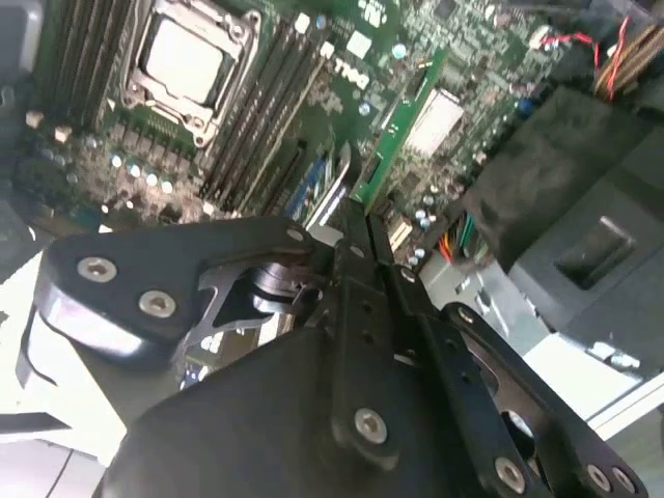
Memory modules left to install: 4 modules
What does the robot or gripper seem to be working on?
It seems to be handling a part inside an open computer, perhaps fitting or removing a small green circuit board.

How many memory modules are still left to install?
There are 4 modules left to install.

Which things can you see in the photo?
There is a black gripper, a large green circuit board with a processor socket and long slots, a smaller upright green board, some coloured wires and a black plastic part.

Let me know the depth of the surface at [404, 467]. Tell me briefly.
6.7 cm from the camera.

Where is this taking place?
It is taking place over the inside of an open computer, with its circuit board and metal case in view.

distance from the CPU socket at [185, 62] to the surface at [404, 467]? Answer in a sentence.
That's roughly 28.2 cm.

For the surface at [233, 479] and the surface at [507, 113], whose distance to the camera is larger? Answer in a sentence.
The surface at [507, 113] is farther.

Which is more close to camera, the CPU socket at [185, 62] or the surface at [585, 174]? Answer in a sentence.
It looks like the surface at [585, 174] is nearer.

